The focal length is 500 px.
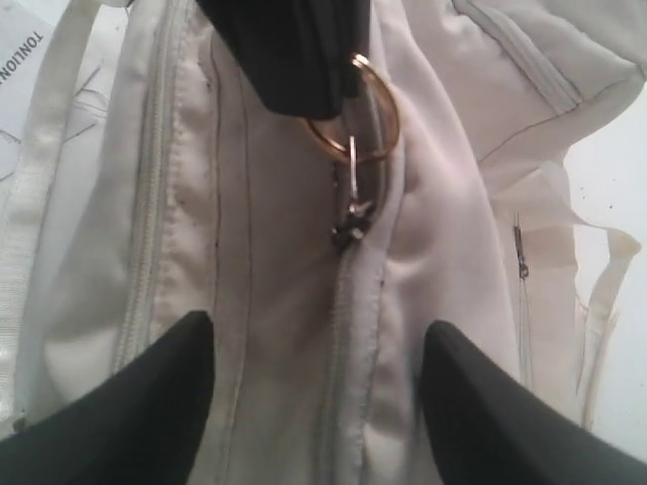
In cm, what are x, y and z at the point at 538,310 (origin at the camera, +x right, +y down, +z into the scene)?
(16.2, 6.6, 37.5)

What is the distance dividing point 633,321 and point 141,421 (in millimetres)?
545

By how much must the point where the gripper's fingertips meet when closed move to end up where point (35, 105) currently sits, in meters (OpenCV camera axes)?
(-0.158, -0.097, 0.160)

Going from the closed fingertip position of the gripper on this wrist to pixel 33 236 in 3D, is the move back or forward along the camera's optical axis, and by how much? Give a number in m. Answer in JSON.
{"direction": "forward", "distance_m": 0.154}

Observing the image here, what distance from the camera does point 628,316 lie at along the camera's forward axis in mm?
495

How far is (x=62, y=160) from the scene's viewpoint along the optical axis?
0.287m

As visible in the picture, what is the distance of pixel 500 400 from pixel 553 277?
0.336 meters

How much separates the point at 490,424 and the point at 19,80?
0.304 metres

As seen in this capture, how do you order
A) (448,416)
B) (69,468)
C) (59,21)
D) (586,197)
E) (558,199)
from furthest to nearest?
1. (586,197)
2. (558,199)
3. (59,21)
4. (448,416)
5. (69,468)

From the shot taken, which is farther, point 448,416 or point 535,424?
point 448,416

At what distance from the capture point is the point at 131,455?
6.9 centimetres

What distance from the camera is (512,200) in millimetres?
365

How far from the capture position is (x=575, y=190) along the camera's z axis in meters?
0.498

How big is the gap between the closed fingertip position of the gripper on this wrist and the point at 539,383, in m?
0.299

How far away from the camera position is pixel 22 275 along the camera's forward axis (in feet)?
0.881

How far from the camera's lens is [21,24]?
289 mm

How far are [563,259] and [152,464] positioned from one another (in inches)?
14.91

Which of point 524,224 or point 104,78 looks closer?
point 104,78

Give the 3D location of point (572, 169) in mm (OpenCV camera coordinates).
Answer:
(250, -53, 501)

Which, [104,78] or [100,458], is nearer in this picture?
[100,458]

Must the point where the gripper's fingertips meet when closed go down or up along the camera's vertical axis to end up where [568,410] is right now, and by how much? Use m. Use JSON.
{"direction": "down", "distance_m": 0.123}

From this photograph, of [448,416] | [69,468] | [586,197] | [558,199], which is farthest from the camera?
[586,197]

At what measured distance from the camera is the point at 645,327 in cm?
50.5

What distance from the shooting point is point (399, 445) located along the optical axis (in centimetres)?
11.0

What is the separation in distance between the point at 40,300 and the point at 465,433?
0.249 meters

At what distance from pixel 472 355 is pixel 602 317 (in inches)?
17.00

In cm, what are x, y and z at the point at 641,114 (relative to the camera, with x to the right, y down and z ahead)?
(37.3, -12.6, 58.8)
